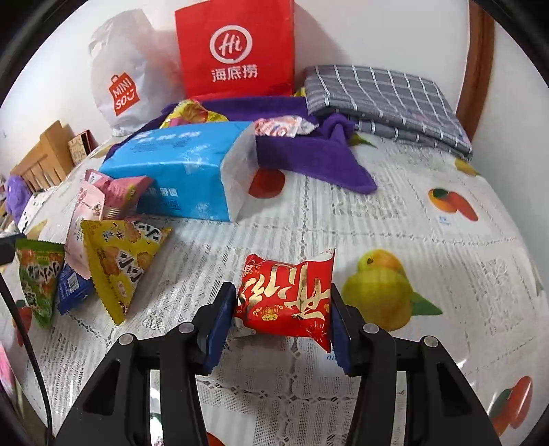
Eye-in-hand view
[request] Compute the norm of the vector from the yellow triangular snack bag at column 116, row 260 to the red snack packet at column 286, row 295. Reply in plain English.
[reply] My estimate is 4.3 inches.
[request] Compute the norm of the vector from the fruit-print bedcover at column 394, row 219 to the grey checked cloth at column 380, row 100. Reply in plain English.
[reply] My estimate is 10.9 inches.
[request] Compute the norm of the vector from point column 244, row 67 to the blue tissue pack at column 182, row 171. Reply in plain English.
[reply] My estimate is 12.5 inches.
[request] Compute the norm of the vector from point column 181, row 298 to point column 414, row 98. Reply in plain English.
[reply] My estimate is 20.7 inches.
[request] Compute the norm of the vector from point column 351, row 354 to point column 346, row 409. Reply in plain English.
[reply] My estimate is 2.0 inches.
